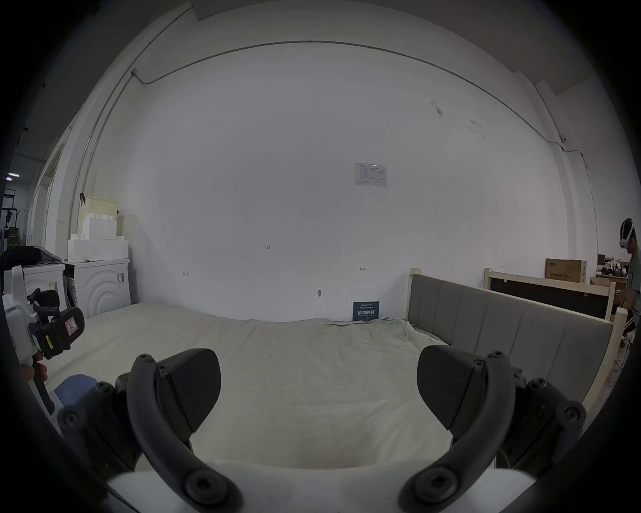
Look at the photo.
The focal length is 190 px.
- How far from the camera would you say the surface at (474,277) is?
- Roughly 122.4 cm.
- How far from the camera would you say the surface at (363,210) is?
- Roughly 118.0 cm.
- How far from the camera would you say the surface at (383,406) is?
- Roughly 40.8 cm.
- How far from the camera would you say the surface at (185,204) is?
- Roughly 113.7 cm.
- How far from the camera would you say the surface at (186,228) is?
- Roughly 114.3 cm.
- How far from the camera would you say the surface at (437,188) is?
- Roughly 119.2 cm.
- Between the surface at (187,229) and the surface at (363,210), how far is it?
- Roughly 124.5 cm.
